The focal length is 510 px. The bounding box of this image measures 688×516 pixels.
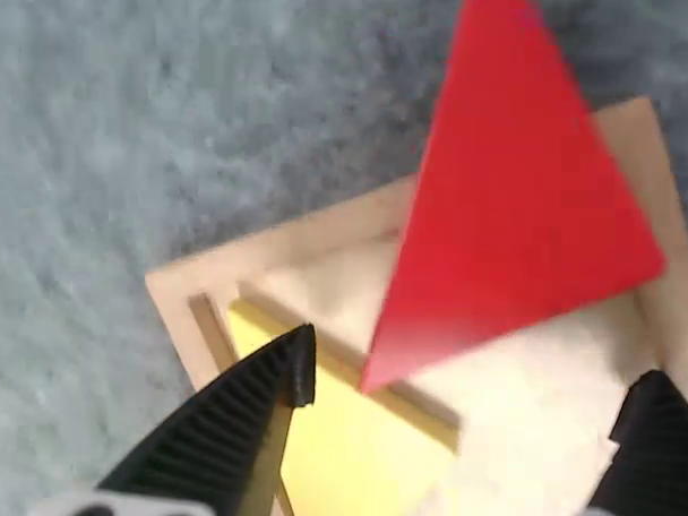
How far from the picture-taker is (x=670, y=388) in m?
0.101

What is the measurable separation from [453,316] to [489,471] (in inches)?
2.26

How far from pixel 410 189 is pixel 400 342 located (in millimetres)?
34

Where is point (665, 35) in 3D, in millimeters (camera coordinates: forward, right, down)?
(99, 62, -43)

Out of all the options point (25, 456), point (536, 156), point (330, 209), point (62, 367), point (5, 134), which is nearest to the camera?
point (536, 156)

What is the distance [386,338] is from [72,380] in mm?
126

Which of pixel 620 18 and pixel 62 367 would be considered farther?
pixel 62 367

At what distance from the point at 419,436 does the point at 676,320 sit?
0.065m

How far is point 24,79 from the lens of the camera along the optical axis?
0.147 meters

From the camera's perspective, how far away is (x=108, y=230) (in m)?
0.155

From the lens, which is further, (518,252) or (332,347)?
(332,347)

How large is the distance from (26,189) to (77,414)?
0.082m

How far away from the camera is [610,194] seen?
95mm

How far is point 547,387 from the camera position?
128 millimetres

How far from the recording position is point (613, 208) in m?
0.096

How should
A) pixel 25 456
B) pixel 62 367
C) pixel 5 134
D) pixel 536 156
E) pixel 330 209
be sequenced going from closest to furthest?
pixel 536 156 → pixel 330 209 → pixel 5 134 → pixel 62 367 → pixel 25 456

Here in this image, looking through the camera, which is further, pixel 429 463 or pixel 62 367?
pixel 62 367

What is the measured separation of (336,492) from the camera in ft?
0.493

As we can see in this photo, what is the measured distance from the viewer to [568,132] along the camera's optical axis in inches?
3.66

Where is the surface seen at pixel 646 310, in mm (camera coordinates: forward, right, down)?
(111, 65, 11)

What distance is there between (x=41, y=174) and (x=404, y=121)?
113 mm

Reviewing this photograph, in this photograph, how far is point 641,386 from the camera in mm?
103

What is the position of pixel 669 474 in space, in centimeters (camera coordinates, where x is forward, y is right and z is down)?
(8.2, 5.1, 3.4)
